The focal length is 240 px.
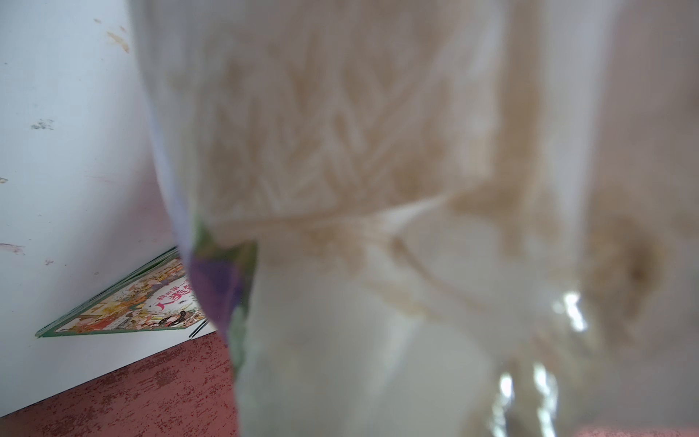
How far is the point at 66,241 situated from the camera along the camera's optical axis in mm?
190

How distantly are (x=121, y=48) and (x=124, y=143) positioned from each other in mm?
58

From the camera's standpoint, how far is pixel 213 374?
1.879ft

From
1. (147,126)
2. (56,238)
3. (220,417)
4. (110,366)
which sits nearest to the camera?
(147,126)

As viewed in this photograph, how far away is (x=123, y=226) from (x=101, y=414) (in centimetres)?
44.2

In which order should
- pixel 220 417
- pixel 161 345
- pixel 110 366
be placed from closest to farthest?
pixel 110 366, pixel 161 345, pixel 220 417

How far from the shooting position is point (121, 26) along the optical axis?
0.12 meters

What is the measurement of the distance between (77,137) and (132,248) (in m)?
0.12

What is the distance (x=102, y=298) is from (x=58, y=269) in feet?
0.22

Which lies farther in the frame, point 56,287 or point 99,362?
point 99,362

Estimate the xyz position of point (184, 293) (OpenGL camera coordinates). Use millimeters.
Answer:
(-226, -104, -345)

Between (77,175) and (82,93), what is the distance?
0.06 metres

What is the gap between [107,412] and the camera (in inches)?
16.83

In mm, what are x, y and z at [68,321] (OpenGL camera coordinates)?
(-284, -102, -252)

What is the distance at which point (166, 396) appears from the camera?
1.617ft

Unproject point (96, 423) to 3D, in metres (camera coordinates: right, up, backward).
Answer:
(-0.419, -0.329, -0.412)

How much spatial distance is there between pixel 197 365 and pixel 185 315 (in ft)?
0.78

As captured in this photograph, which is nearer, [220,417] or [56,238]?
[56,238]

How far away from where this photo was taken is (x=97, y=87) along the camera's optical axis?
0.440 feet

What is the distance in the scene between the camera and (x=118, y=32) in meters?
0.12

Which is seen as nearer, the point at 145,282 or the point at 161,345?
the point at 145,282

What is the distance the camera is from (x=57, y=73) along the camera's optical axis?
0.399ft

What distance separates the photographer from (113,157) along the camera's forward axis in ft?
0.54
